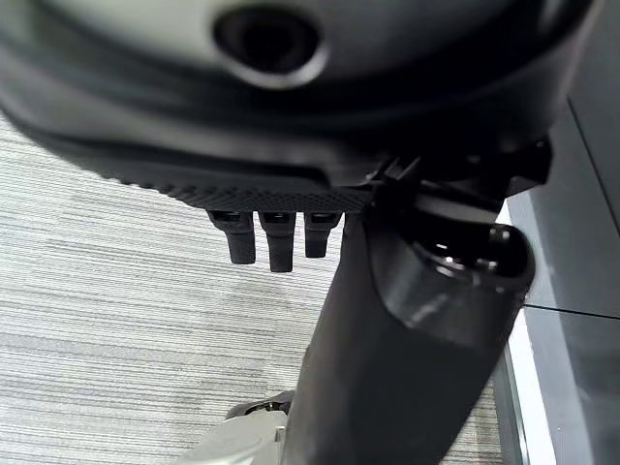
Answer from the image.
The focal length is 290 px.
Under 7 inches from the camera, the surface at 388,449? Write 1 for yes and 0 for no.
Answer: 1
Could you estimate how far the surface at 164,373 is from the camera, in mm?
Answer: 524 millimeters.
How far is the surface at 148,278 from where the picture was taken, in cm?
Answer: 56.3 centimeters.
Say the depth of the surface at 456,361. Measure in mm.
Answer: 64 millimeters.
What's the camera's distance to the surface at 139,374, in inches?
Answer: 20.4 inches.
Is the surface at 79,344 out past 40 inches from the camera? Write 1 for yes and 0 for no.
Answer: 0
